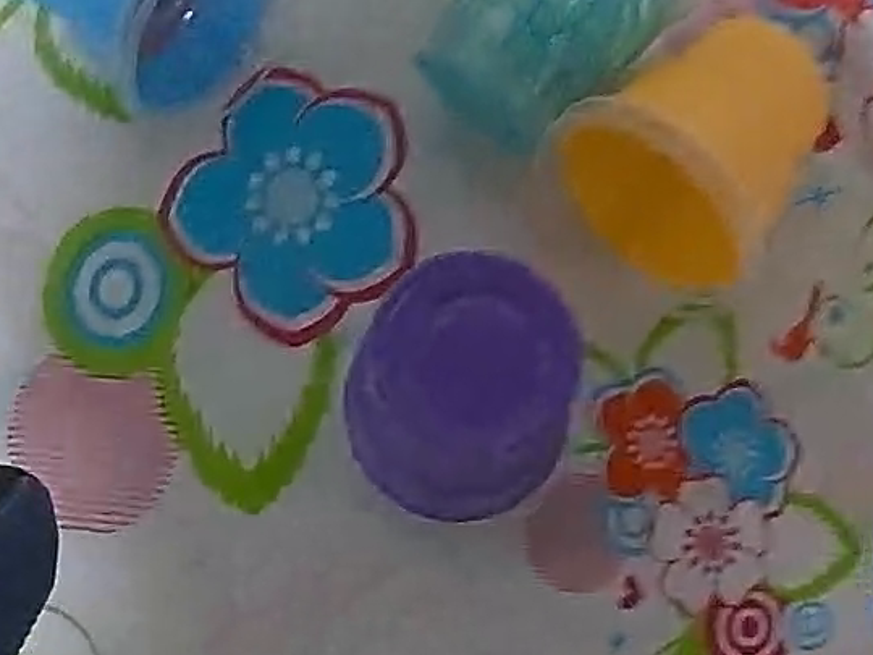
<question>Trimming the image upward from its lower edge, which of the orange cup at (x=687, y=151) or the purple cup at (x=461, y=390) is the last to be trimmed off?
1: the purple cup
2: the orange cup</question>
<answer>2</answer>
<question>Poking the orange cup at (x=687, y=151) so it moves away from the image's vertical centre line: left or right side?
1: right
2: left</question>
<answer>2</answer>
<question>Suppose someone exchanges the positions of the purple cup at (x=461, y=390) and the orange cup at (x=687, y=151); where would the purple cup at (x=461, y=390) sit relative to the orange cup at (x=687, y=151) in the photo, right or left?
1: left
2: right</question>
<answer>2</answer>
